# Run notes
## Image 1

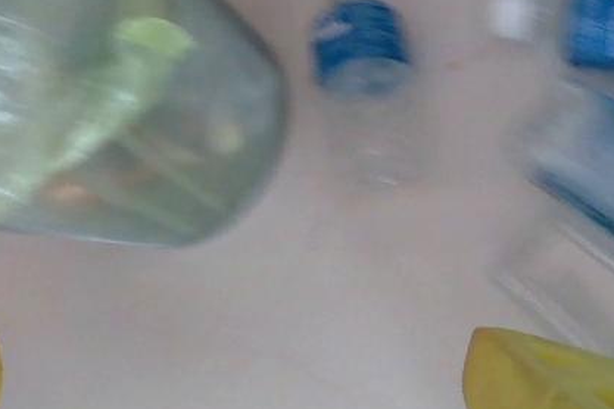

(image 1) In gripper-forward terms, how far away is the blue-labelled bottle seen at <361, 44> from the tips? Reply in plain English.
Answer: Counting only the direction the gripper points, the blue-labelled bottle seen at <361, 44> is ahead of the jaw tips by 0.297 m.
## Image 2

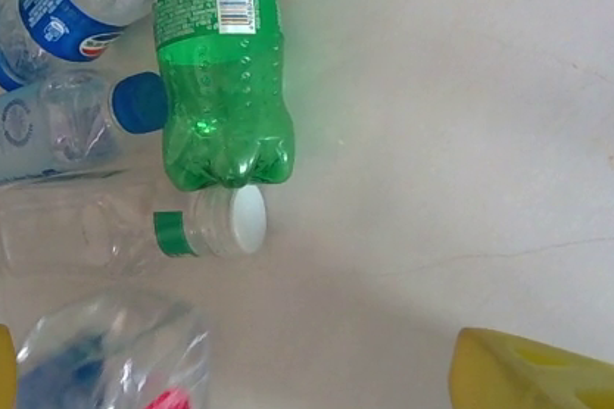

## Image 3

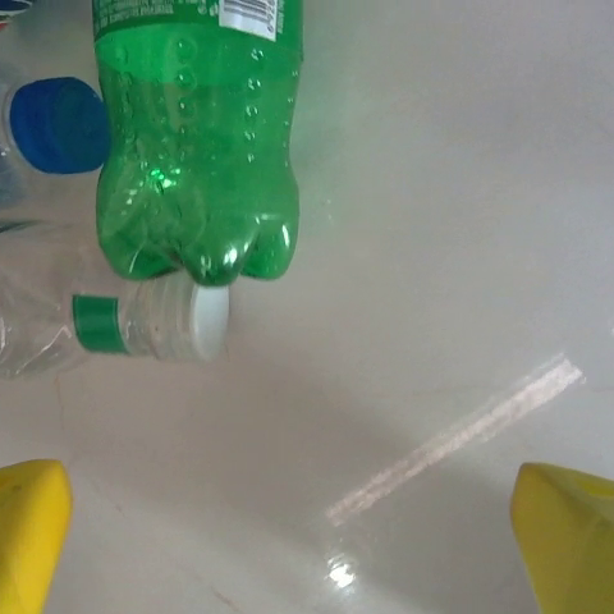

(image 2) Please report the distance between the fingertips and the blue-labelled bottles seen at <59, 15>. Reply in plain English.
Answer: Measured from the fingertips, the blue-labelled bottles seen at <59, 15> is 0.253 m away.
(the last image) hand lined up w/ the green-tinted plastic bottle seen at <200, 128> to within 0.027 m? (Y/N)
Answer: N
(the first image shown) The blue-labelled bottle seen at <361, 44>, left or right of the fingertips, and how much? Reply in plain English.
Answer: The TCP must translate sideways to align with the blue-labelled bottle seen at <361, 44>, by 0.084 m to the right.
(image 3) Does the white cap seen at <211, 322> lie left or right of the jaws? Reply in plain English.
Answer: The white cap seen at <211, 322> is positioned to the gripper's left.
